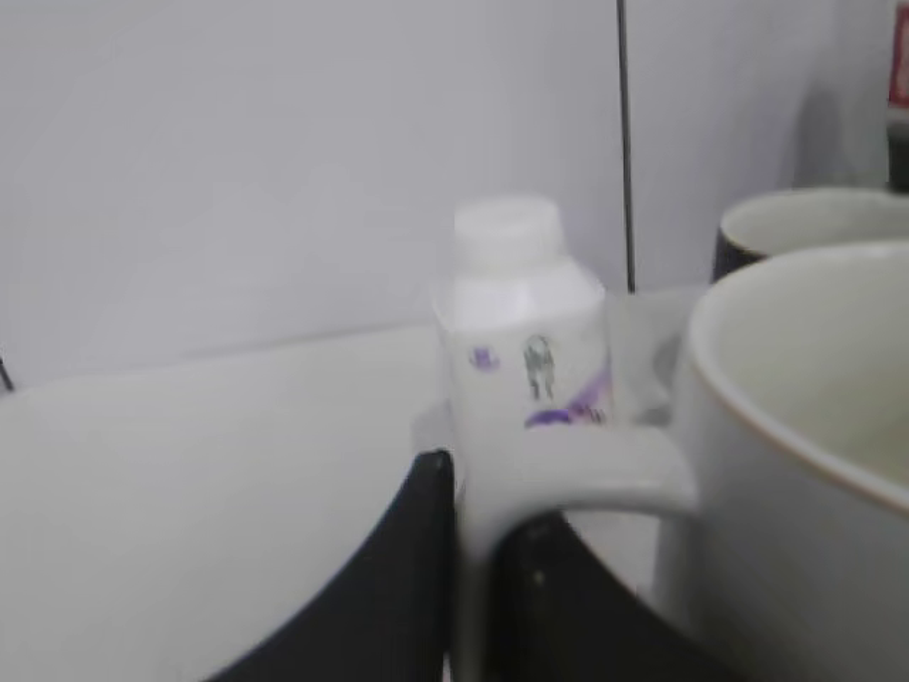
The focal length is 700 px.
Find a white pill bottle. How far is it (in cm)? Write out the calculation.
Position in the image: (519, 306)
Edges: (440, 331), (604, 305)
Size in pixels = √((604 − 440)² + (331 − 305)²) = 166 px
Physical size ≈ 5.4 cm
Depth = focal length × physical size / size in pixels = 700 × 5.4 / 166 = 22.8 cm
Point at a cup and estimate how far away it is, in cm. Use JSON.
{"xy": [790, 220], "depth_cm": 30.1}
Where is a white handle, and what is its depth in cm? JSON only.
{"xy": [519, 493], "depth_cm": 8.8}
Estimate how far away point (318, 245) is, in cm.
40.6
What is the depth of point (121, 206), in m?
0.387
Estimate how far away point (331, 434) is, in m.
0.338
